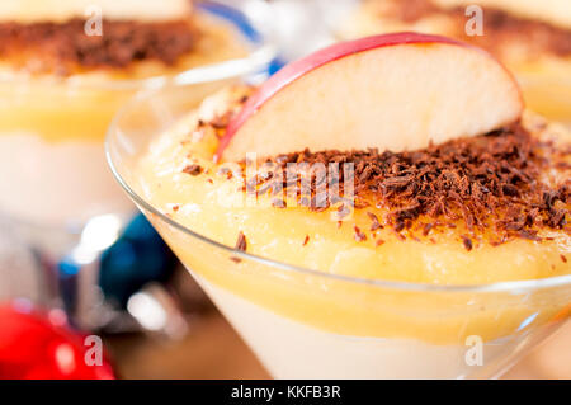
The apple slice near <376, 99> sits 7.5 inches from the camera.
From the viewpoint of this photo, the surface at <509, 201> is 7.0 inches away.
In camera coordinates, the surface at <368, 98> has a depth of 7.5 inches.
